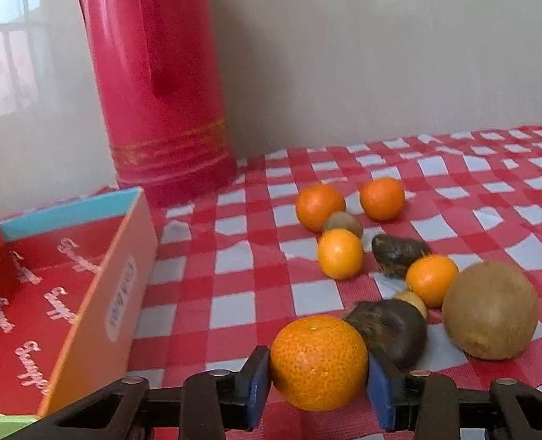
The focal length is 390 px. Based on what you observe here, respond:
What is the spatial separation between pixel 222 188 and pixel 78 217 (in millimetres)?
170

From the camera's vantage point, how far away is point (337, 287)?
0.257 metres

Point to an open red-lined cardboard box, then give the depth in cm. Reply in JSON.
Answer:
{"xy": [2, 314], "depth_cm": 28.2}

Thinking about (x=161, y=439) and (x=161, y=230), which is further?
(x=161, y=230)

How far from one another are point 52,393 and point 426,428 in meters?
0.137

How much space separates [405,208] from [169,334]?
0.749ft

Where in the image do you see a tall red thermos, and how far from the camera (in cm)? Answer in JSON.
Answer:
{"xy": [155, 56], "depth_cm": 34.2}

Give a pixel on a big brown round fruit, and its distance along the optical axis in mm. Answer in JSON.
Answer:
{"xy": [489, 310], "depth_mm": 165}

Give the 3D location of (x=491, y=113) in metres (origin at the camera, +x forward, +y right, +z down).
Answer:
(0.553, 0.350, -0.183)

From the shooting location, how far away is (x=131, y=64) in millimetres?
357

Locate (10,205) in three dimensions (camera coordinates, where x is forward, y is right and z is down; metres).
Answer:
(0.563, -0.443, -0.036)

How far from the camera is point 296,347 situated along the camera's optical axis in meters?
0.128

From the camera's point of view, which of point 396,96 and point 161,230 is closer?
point 161,230

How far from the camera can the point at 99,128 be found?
53.1 centimetres

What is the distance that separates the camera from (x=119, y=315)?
22.1 cm

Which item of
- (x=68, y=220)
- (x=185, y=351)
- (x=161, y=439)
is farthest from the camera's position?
(x=68, y=220)

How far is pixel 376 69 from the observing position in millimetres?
524

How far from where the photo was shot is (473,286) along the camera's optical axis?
177mm

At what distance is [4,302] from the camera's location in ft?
0.982

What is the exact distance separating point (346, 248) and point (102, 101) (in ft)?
1.040
